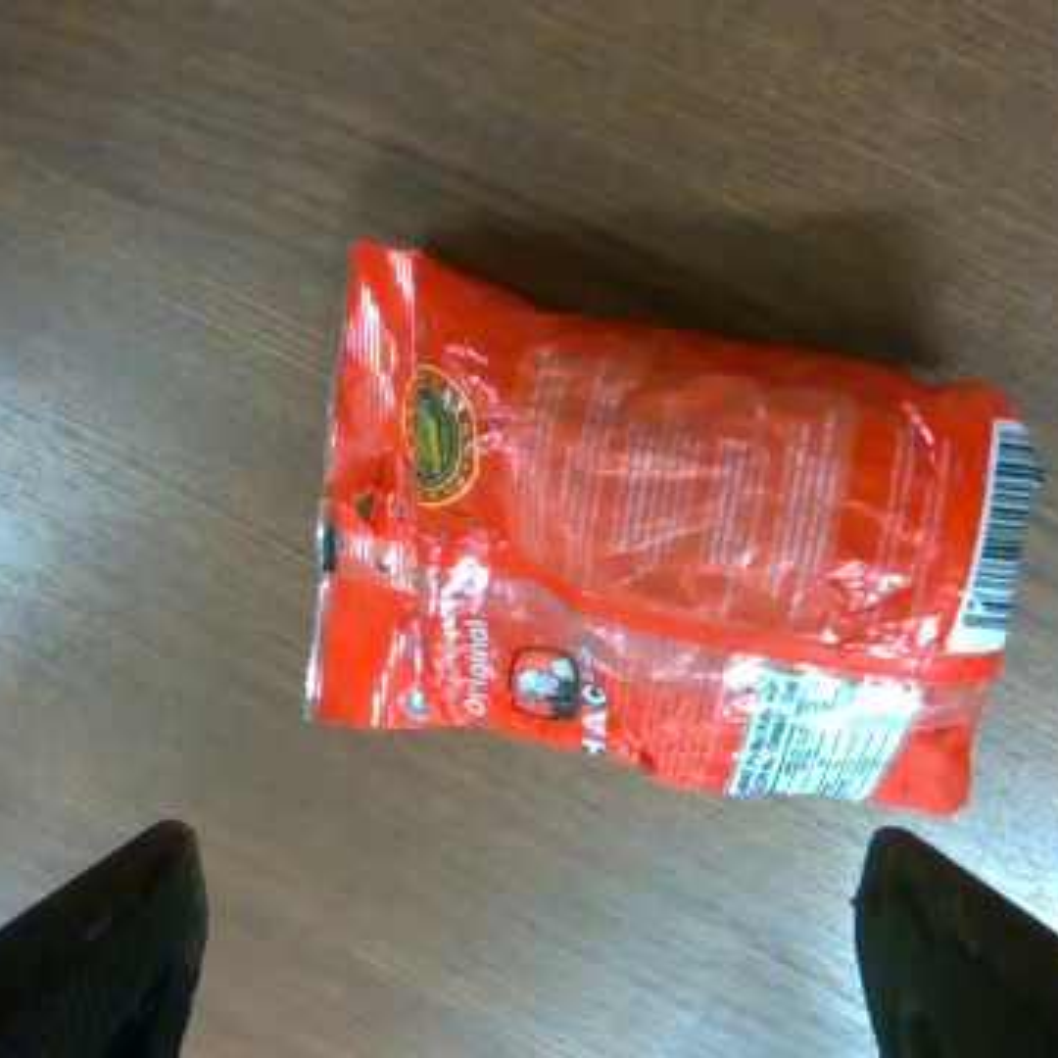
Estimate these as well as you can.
What's the depth of the red snack packet near column 674, row 530 in this frame? -> 17.4 centimetres
Could you tell me how long the red snack packet near column 674, row 530 is in the real world? -> 13.9 centimetres
Ignore everything else; how wide is the red snack packet near column 674, row 530? -> 8.8 centimetres
